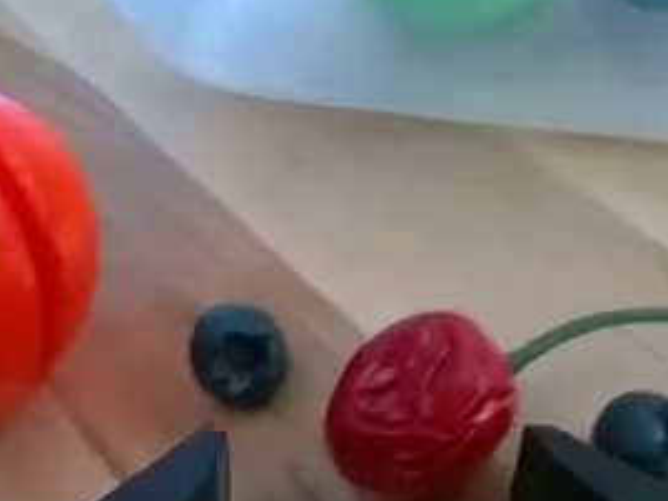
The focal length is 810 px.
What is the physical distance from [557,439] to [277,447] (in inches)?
1.62

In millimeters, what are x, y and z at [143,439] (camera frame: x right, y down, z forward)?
(-30, 30, 123)

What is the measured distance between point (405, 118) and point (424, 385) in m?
0.067

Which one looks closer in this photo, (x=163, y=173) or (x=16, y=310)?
(x=16, y=310)

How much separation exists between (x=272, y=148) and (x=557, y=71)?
0.055 meters

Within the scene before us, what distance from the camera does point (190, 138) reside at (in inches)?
6.39

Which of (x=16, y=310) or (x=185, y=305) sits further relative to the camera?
(x=185, y=305)

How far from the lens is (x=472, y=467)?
0.105m

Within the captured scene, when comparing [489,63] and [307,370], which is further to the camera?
[489,63]

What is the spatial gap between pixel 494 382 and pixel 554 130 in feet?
0.197

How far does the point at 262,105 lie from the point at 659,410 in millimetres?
96

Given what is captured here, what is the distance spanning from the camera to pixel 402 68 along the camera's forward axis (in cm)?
16.1

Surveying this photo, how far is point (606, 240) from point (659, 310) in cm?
1.5

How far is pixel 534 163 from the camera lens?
143mm

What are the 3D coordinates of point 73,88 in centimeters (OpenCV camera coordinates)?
(-5.7, -3.5, 17.8)

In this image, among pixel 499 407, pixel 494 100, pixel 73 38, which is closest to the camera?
pixel 499 407

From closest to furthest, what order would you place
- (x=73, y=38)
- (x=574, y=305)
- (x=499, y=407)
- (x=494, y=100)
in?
(x=499, y=407) < (x=574, y=305) < (x=494, y=100) < (x=73, y=38)

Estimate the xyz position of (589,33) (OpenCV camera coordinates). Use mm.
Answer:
(48, -41, 158)

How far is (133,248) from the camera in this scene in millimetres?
147

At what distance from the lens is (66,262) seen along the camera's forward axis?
11.2 centimetres

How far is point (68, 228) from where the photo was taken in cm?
11.4

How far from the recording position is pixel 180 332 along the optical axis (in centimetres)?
13.4

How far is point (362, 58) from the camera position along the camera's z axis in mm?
164
